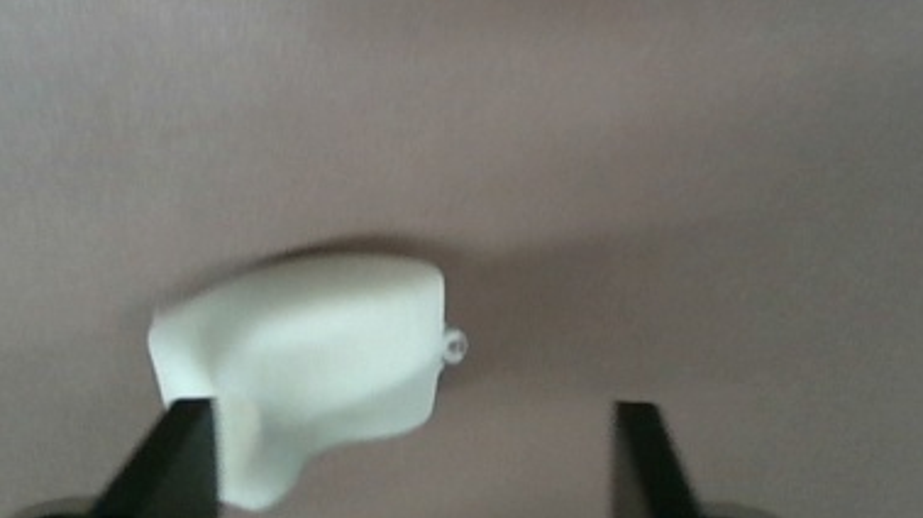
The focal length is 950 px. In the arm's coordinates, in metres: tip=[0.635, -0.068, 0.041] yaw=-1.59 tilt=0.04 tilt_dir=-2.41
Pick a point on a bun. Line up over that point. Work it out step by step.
Bun: pixel (304, 367)
Where the gripper would land: (417, 409)
Error right in the image ≈ -0.021 m
Error up in the image ≈ 0.013 m
Image right, in the arm's axes = (cos(yaw), sin(yaw)) = (cos(-1.59), sin(-1.59)) = (-0.019, -1.000)
Image up, in the arm's axes = (-sin(yaw), cos(yaw)) = (1.000, -0.019)
Move = error right · image right + error up · image up = -0.021 · (-0.019, -1.000) + 0.013 · (1.000, -0.019) = (0.013, 0.021) m
Target = tip + move = (0.635, -0.068) + (0.013, 0.021) = (0.648, -0.047) m
Distance to move = √(0.013² + 0.021²) = 0.025 m
Lined up to begin with (within 0.02 m)? 0.025 ≥ 0.02, so no
